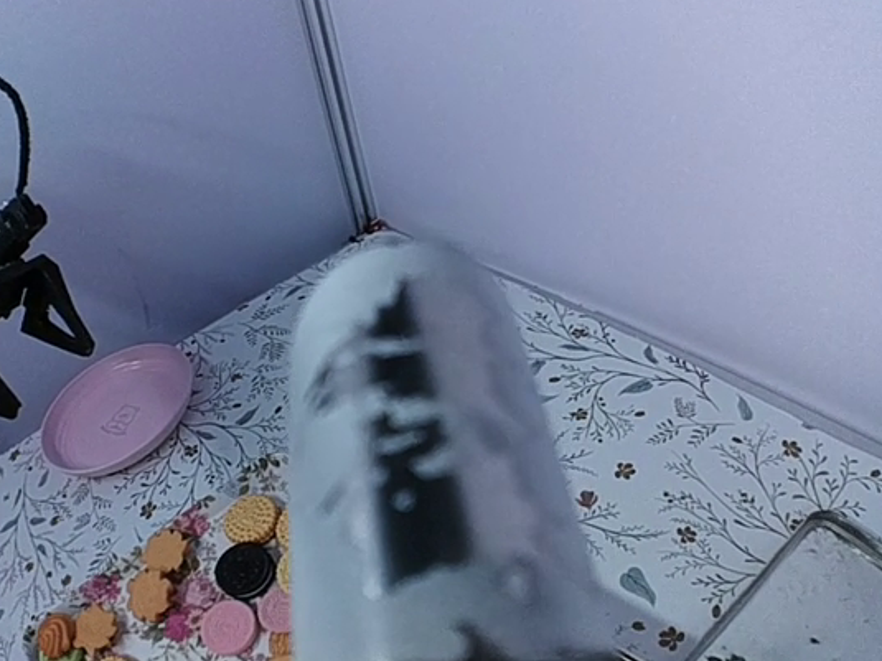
You point straight at the brown cookie at pixel (96, 625) after moving twenty-five centimetres left and twenty-seven centimetres down.
The arm's lateral step to align the jaws with the floral tray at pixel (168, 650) is nineteen centimetres left.
Pointing the TCP at the floral tray means moving it in the image down.
The range from the camera to the brown cookie at pixel (96, 625) is thirty-four centimetres.
The along-axis distance from the fingertips to the floral tray works out to fourteen centimetres.
